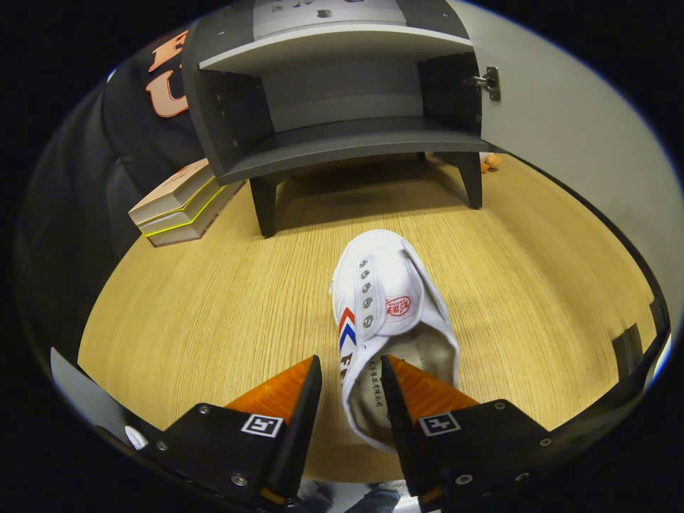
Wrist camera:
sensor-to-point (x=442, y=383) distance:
9.6cm
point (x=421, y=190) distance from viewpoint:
34.6cm
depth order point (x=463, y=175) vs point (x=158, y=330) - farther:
point (x=463, y=175)
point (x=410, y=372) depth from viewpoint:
11.2cm
